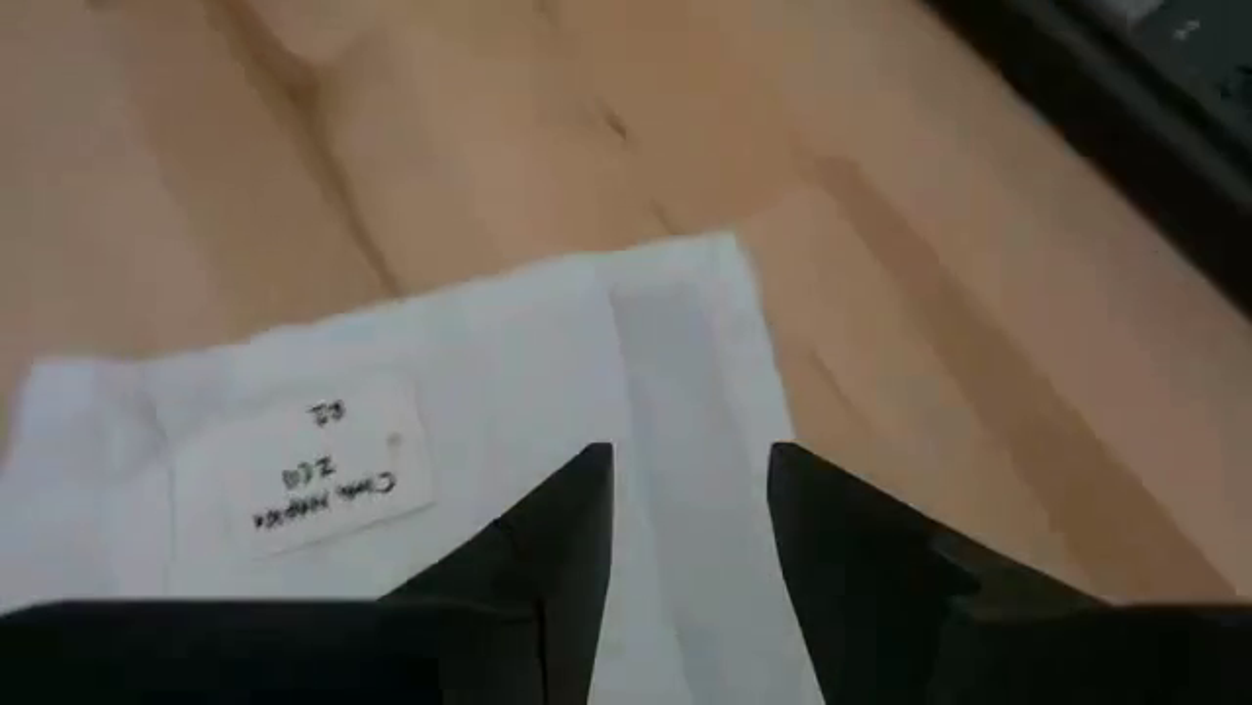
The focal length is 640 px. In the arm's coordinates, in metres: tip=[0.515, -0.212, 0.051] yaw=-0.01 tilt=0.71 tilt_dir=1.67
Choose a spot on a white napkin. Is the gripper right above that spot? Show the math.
White napkin: pixel (580, 351)
Where the gripper would land: (691, 497)
Gap right in the picture: about -0.028 m
Gap up in the picture: about 0.038 m
Picture right, in the arm's axes = (cos(yaw), sin(yaw)) = (cos(-0.01), sin(-0.01)) = (1.000, -0.010)
Picture up, in the arm's axes = (-sin(yaw), cos(yaw)) = (0.010, 1.000)
Move = gap right * picture right + gap up * picture up = -0.028 * (1.000, -0.010) + 0.038 * (0.010, 1.000) = (-0.028, 0.038) m
Target = tip + move = (0.515, -0.212) + (-0.028, 0.038) = (0.487, -0.174) m
Distance to move = sqrt((-0.028)^2 + 0.038^2) = 0.047 m
Lined up (within 0.02 m)? 0.047 >= 0.02, so no
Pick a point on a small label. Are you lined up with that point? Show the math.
Small label: pixel (319, 463)
Where the gripper would land: (691, 497)
Gap right in the picture: about -0.095 m
Gap up in the picture: about 0.009 m
Picture right, in the arm's axes = (cos(yaw), sin(yaw)) = (cos(-0.01), sin(-0.01)) = (1.000, -0.010)
Picture up, in the arm's axes = (-sin(yaw), cos(yaw)) = (0.010, 1.000)
Move = gap right * picture right + gap up * picture up = -0.095 * (1.000, -0.010) + 0.009 * (0.010, 1.000) = (-0.095, 0.010) m
Target = tip + move = (0.515, -0.212) + (-0.095, 0.010) = (0.420, -0.202) m
Distance to move = sqrt((-0.095)^2 + 0.010^2) = 0.096 m
Lined up (within 0.02 m)? 0.096 >= 0.02, so no
